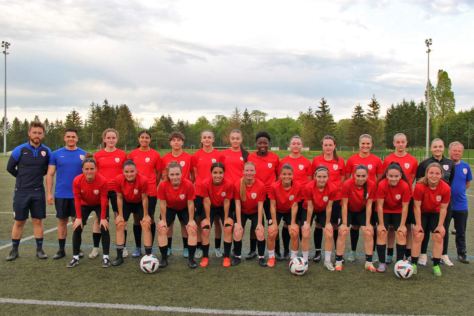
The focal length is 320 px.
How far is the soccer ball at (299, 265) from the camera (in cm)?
407.8
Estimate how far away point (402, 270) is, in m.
3.97
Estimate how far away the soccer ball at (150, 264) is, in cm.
415.6
